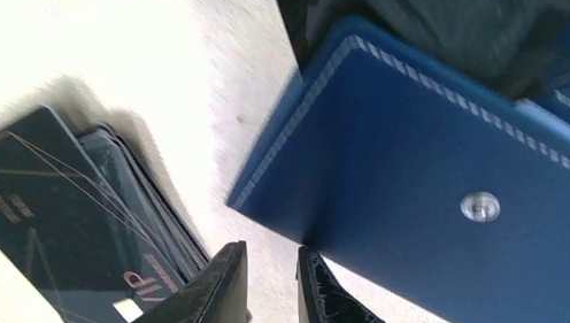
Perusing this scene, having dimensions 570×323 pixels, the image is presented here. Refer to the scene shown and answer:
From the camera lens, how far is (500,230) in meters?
0.119

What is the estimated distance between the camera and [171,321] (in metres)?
0.087

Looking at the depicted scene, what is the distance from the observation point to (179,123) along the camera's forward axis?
152mm

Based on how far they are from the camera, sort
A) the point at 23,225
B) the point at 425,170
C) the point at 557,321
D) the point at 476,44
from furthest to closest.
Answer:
1. the point at 23,225
2. the point at 557,321
3. the point at 425,170
4. the point at 476,44

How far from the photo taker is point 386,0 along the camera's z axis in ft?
0.273

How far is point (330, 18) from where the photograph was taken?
0.307 feet

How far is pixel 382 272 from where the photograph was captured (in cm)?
14.2

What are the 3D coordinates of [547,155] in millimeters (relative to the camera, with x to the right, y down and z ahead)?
(55, -1, 102)

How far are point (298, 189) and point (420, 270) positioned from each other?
42 mm

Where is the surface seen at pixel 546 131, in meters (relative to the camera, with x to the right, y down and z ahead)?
(0.054, -0.006, 0.100)

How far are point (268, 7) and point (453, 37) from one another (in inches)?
2.24

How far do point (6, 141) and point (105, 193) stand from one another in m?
0.033

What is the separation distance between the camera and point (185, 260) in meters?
0.166

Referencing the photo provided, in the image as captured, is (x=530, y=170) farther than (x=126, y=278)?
No

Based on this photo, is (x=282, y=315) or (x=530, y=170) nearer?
(x=530, y=170)

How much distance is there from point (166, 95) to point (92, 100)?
2.4 centimetres

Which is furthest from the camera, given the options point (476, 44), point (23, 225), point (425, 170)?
point (23, 225)

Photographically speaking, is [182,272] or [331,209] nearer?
[331,209]

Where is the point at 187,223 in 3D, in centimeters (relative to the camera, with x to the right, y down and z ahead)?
(-3.3, 2.1, 16.8)

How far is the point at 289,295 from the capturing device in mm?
177

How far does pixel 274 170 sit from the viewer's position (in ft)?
0.418

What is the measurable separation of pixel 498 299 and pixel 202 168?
96mm

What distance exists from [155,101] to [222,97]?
21 mm
